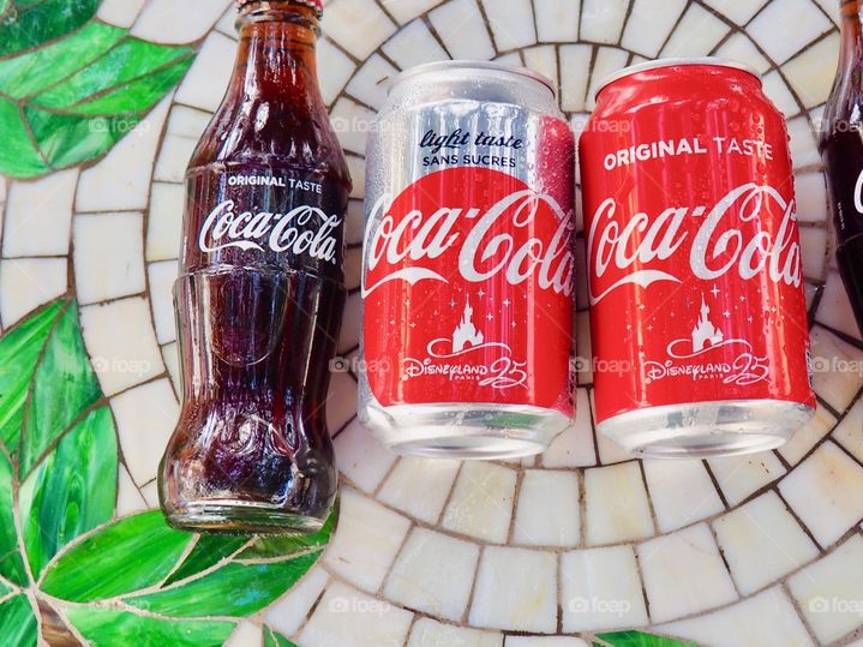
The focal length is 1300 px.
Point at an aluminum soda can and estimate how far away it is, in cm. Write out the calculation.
Pixel: (467, 263)
Opposite edges: (467, 454), (471, 61)
Apparent size = √((471 − 467)² + (454 − 61)²) = 393 px
Actual size ≈ 11.9 cm
Distance = focal length × actual size ÷ apparent size = 1300 × 11.9 ÷ 393 = 39.4 cm
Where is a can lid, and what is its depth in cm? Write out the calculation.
Pixel: (672, 63)
Opposite edges: (600, 81), (750, 66)
Apparent size = √((750 − 600)² + (81 − 66)²) = 151 px
Actual size ≈ 4.7 cm
Distance = focal length × actual size ÷ apparent size = 1300 × 4.7 ÷ 151 = 40.5 cm
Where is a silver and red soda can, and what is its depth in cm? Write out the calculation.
Pixel: (695, 263)
Opposite edges: (677, 61), (709, 454)
Apparent size = √((709 − 677)² + (454 − 61)²) = 394 px
Actual size ≈ 11.9 cm
Distance = focal length × actual size ÷ apparent size = 1300 × 11.9 ÷ 394 = 39.3 cm
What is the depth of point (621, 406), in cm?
39.1
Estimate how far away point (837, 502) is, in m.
0.429
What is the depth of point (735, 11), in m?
0.462
